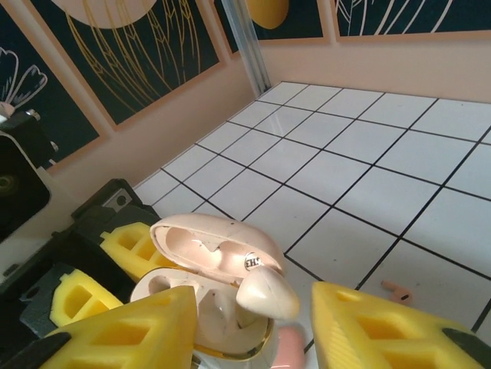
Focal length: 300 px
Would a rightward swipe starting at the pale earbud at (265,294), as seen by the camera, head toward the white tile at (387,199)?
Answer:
yes
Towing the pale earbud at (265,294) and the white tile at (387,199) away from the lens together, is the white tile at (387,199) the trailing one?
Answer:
no
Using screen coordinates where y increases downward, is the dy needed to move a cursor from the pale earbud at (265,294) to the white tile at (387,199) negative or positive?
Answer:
negative
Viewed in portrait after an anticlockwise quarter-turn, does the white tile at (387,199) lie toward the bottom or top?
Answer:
top
